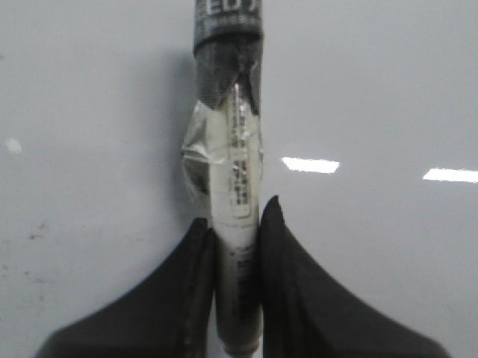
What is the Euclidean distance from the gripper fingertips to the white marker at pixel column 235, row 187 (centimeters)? 3.1 cm
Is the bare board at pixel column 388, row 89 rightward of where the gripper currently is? yep
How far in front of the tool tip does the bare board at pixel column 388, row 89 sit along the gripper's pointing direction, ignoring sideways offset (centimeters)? 5.6 cm
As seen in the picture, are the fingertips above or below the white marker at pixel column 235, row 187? below
